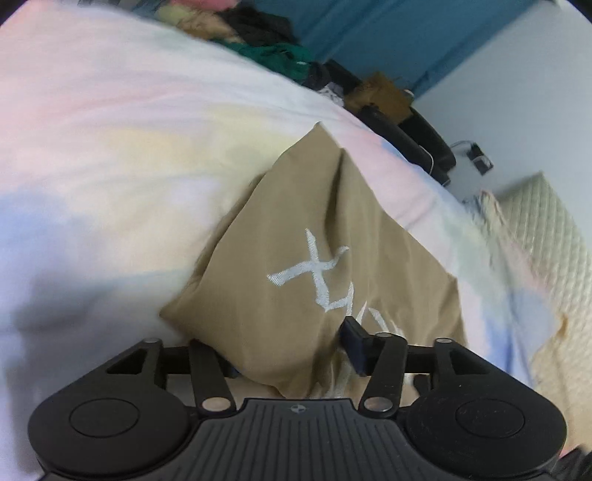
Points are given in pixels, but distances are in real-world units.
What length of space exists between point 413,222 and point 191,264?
0.384m

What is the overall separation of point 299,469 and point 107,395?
5.3 cm

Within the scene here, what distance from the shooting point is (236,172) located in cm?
21.8

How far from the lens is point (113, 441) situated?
41mm

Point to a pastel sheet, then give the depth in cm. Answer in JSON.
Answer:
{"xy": [155, 140], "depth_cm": 17.6}

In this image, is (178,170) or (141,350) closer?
(141,350)

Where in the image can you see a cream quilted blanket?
[547, 236]

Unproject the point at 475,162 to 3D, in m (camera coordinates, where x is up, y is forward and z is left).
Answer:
(0.503, 1.196, -0.965)

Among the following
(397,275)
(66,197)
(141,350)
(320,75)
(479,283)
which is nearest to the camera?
(141,350)

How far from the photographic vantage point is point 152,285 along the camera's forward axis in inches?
5.11

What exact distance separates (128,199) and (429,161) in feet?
4.084

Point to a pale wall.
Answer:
[518,92]

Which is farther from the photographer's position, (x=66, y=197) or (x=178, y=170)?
(x=178, y=170)

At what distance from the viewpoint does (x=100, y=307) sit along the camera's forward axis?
10.5 centimetres

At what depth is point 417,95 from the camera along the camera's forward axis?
150.9 cm

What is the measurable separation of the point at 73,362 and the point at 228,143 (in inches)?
8.33

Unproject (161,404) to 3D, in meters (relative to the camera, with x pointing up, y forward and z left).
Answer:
(-0.037, 0.056, 0.034)

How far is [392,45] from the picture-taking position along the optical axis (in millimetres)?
1185

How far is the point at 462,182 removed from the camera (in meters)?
1.262

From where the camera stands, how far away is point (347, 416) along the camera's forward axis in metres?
0.058
